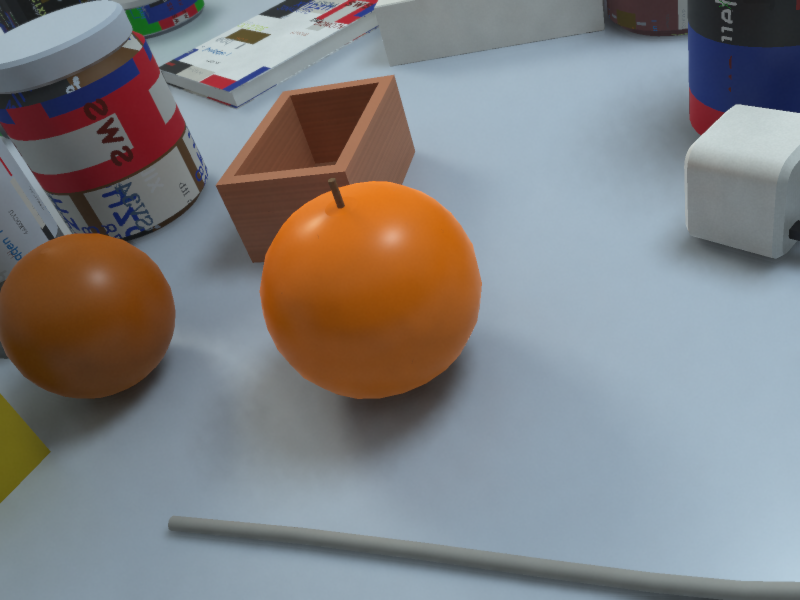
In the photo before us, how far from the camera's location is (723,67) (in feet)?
1.005

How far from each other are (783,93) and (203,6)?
590mm

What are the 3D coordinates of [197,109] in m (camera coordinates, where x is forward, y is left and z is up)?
(0.541, 0.146, 0.137)

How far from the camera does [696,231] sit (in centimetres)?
28.9

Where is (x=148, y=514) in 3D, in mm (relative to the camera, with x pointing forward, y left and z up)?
(261, 87, -74)

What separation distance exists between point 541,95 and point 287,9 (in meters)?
0.294

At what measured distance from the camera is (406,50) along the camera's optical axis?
49.8 cm

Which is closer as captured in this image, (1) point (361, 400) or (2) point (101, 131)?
(1) point (361, 400)

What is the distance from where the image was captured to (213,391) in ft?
0.988

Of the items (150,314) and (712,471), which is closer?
(712,471)

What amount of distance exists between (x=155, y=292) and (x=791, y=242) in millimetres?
240

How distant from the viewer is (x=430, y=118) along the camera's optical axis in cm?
43.5

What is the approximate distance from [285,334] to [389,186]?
0.061 m

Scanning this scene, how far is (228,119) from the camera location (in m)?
0.512

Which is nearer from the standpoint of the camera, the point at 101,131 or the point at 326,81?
the point at 101,131

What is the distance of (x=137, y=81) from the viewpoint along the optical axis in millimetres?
379

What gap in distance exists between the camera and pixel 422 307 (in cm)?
23.2
